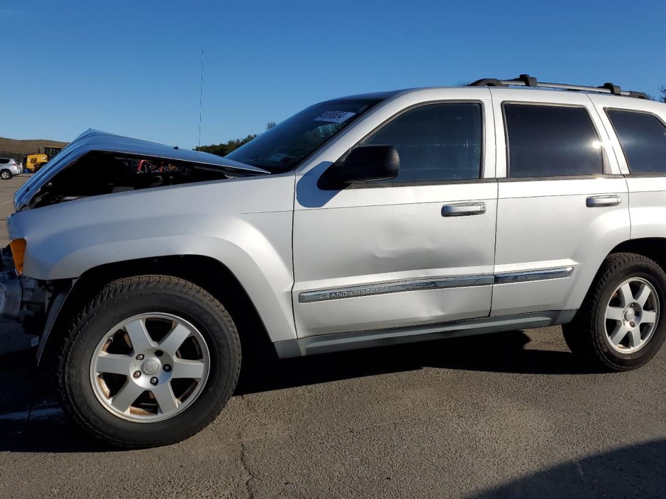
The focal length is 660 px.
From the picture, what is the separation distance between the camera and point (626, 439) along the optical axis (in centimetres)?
348

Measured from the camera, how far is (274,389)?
419cm

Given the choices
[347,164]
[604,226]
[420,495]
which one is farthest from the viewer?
[604,226]

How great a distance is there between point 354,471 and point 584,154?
258 centimetres

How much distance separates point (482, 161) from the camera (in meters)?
3.99

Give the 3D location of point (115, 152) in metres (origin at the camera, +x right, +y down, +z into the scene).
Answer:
(-1.10, -0.49, 3.41)

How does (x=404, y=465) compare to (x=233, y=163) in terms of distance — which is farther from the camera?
(x=233, y=163)

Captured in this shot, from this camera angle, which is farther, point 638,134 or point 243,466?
point 638,134

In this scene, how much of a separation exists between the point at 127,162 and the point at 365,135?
1474 millimetres

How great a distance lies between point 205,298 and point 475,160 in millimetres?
1807

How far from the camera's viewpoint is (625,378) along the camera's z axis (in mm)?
4414

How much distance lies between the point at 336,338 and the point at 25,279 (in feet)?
5.42

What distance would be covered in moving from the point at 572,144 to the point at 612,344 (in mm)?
1366

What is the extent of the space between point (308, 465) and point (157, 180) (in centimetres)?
185

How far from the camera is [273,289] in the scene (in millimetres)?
3496

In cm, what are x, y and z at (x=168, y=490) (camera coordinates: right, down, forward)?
(-73, 108, 295)

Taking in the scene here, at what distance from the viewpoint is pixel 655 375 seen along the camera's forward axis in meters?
4.48

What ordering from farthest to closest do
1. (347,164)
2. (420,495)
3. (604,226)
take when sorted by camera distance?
1. (604,226)
2. (347,164)
3. (420,495)

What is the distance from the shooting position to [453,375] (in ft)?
14.7

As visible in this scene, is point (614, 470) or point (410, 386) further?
point (410, 386)

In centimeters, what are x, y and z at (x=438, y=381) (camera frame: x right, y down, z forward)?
(69, 87, 434)

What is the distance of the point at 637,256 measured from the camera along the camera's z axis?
14.5 feet

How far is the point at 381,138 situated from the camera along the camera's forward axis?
3.83 metres
